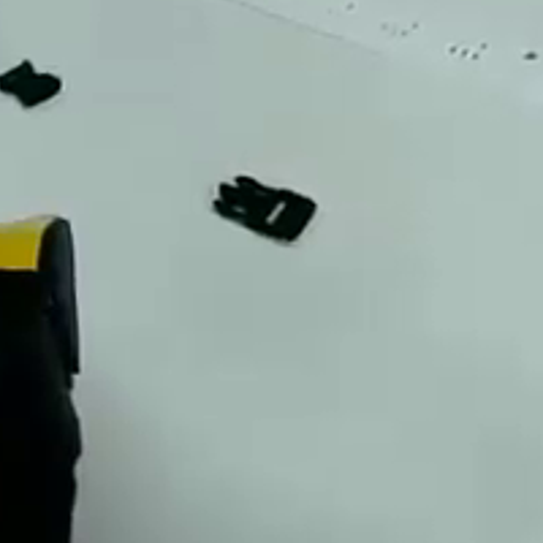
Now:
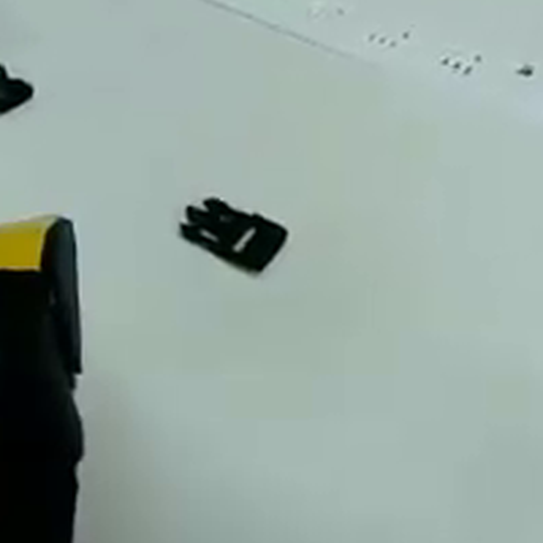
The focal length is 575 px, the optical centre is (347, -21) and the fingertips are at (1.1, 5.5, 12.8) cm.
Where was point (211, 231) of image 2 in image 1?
[243, 205]
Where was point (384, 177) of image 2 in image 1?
[401, 156]
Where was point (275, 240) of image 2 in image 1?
[302, 216]
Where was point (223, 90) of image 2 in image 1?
[243, 81]
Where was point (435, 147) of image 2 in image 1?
[448, 128]
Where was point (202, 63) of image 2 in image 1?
[220, 56]
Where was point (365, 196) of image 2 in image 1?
[384, 174]
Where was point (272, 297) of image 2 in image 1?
[276, 292]
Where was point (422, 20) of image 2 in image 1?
[429, 12]
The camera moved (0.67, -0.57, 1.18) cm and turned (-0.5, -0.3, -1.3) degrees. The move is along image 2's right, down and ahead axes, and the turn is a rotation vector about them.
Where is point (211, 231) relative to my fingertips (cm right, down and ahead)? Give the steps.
Same point in image 1: (243, 205)
Lens distortion: too large to triangulate
Depth ≈ 16.6 cm
Right of the camera ≈ -4.3 cm
Down from the camera ≈ 8.0 cm
From the fingertips = (right, down, depth) - fingertips = (-4.3, 8.0, 16.6) - (1.1, 5.5, 12.8) = (-5.4, 2.5, 3.8) cm
If I closed now, would that point be between the fingertips? no
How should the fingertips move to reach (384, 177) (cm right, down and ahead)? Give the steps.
Same point in image 1: (401, 156)
Lens distortion: too large to triangulate
Depth ≈ 20.3 cm
Right of the camera ≈ 1.3 cm
Down from the camera ≈ 7.3 cm
From the fingertips = (right, down, depth) - fingertips = (1.3, 7.3, 20.3) - (1.1, 5.5, 12.8) = (0.2, 1.8, 7.5) cm
If I closed now, would that point be between the fingertips? no
